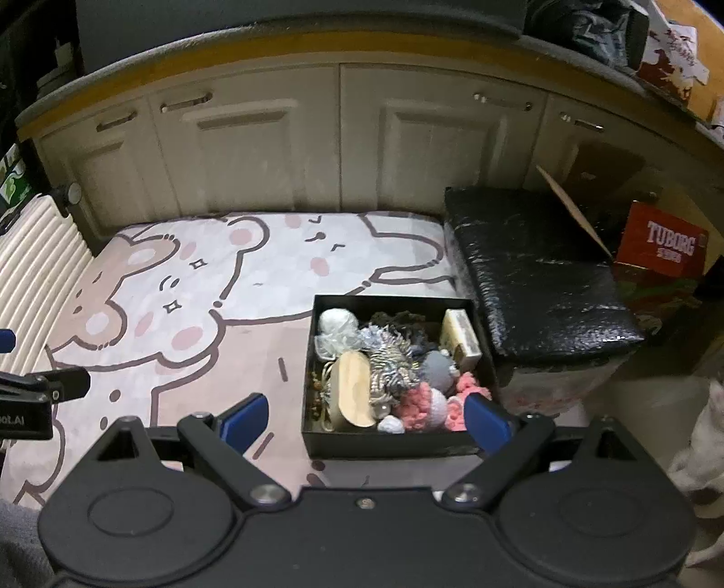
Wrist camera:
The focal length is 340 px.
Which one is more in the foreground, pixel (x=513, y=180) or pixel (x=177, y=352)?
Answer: The closer one is pixel (x=177, y=352).
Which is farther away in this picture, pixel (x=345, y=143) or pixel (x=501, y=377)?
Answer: Pixel (x=345, y=143), by depth.
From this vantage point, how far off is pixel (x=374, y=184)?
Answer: Around 59.5 centimeters.
